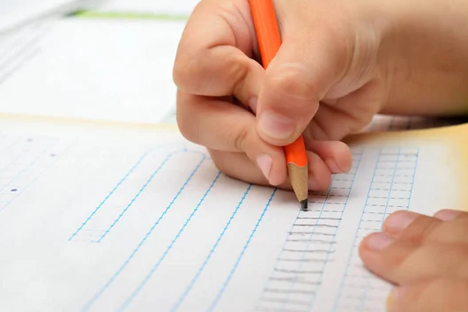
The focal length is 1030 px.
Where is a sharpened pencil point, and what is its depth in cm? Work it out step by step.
Position in the image: (299, 181)
Endpoints: (293, 163), (303, 200)
Size in the image = √((303 − 293)² + (200 − 163)²) = 38 px
Physical size ≈ 1.2 cm
Distance = focal length × physical size / size in the image = 1030 × 1.2 / 38 = 32.5 cm
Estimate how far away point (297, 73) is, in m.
0.31
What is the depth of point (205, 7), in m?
0.35
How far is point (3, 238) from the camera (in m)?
0.32
